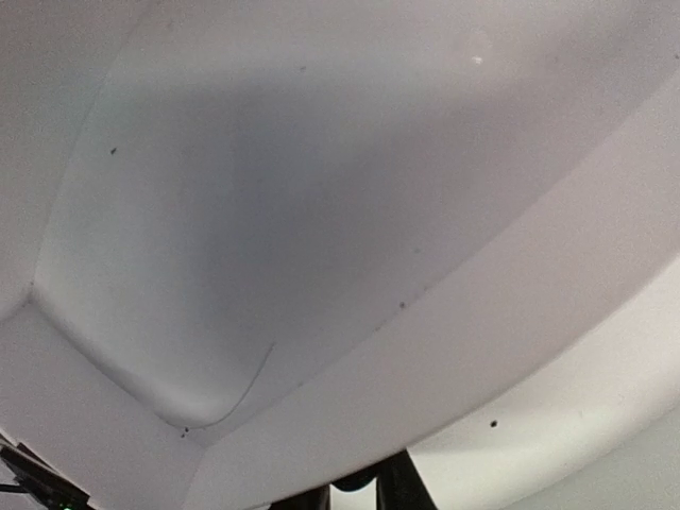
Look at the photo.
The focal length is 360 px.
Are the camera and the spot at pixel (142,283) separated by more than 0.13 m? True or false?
false
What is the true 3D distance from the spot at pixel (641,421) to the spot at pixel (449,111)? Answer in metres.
0.118 m
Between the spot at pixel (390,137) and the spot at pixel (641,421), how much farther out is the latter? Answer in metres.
0.028 m
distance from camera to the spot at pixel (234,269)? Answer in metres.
0.071 m
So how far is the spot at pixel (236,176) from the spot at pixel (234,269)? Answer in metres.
0.020 m
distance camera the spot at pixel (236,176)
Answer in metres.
0.063 m
